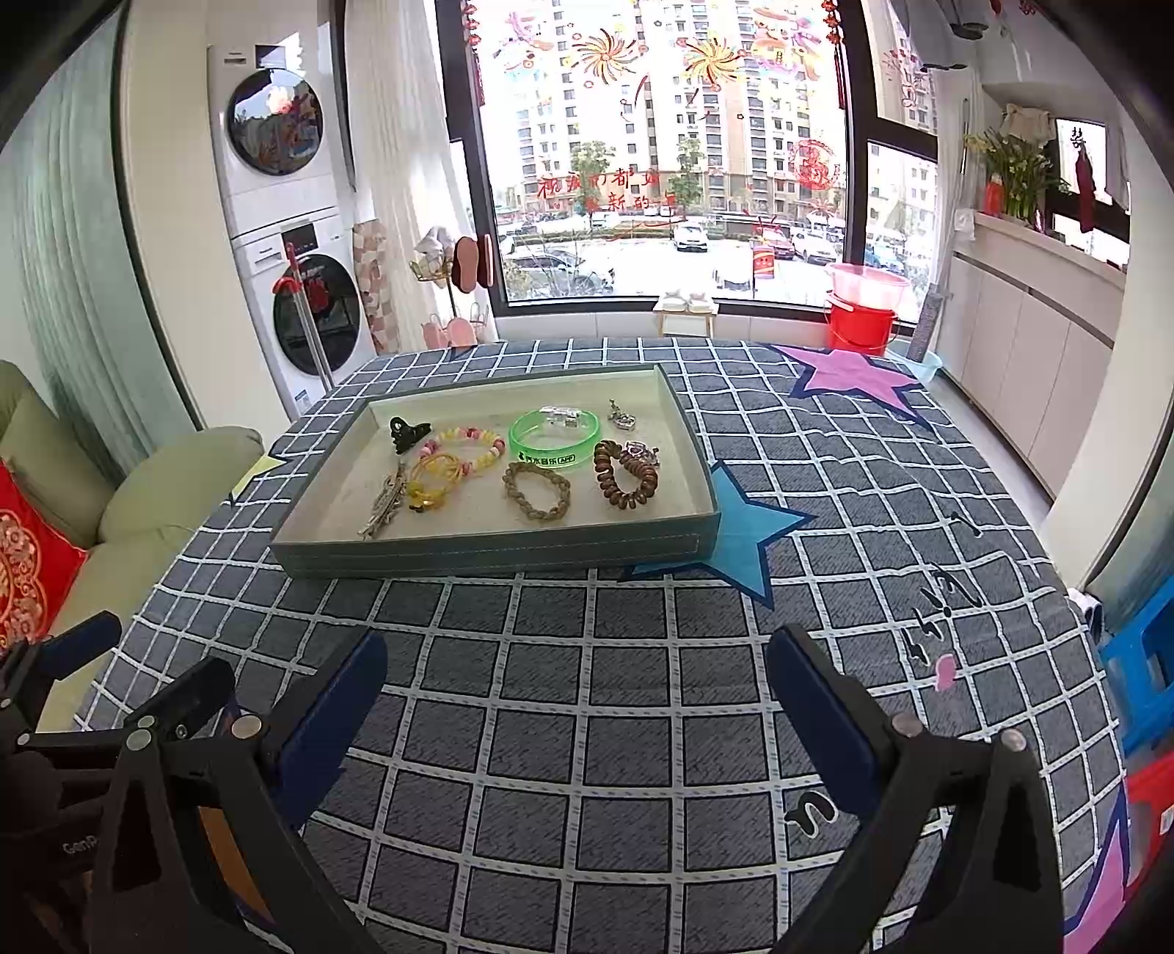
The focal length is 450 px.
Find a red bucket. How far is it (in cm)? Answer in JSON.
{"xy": [853, 329], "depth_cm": 151.4}
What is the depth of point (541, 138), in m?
1.54
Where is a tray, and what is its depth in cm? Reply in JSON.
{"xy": [328, 528], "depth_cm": 30.9}
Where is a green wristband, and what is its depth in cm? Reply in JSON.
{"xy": [564, 455], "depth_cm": 32.9}
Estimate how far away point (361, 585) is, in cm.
26.5
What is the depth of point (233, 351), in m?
0.85
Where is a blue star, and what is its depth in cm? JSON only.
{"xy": [752, 525], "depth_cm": 27.4}
